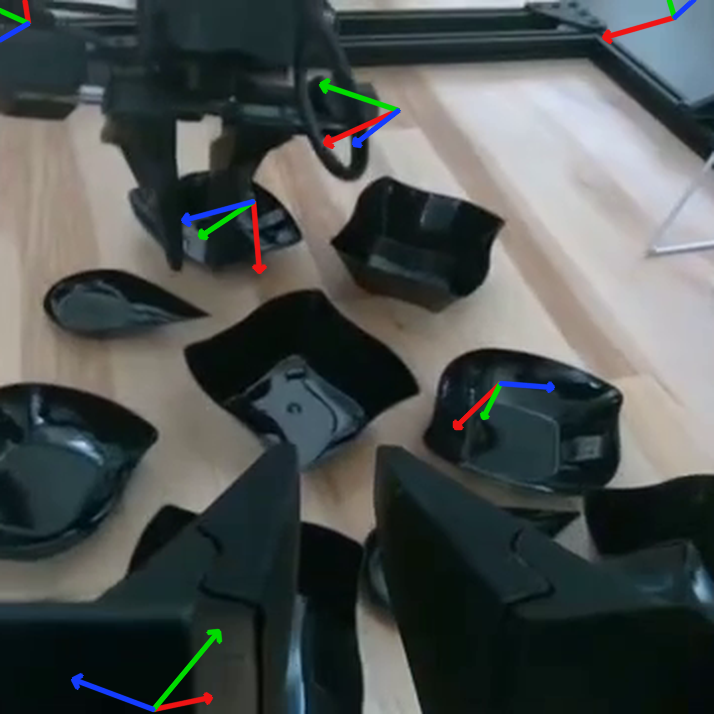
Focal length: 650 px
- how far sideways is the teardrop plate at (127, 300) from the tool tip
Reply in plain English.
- 9.6 centimeters left.
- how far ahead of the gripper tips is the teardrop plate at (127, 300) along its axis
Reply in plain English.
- 25.9 centimeters from the fingertips.
